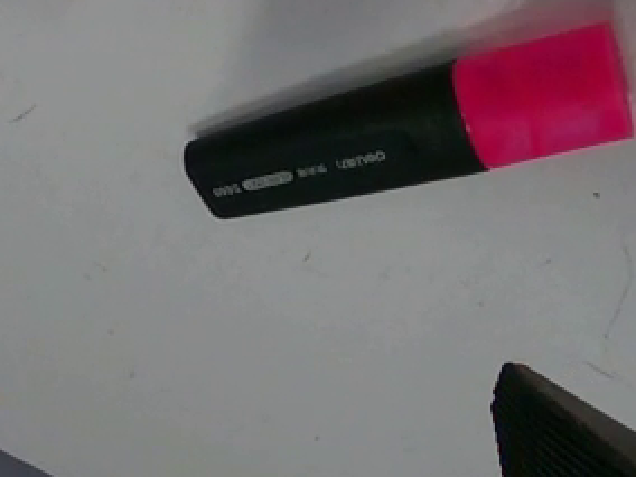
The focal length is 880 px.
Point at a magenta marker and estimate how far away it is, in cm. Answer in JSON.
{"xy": [513, 104], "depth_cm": 18.2}
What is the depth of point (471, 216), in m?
0.223
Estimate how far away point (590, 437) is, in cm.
10.6
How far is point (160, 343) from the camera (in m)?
0.291
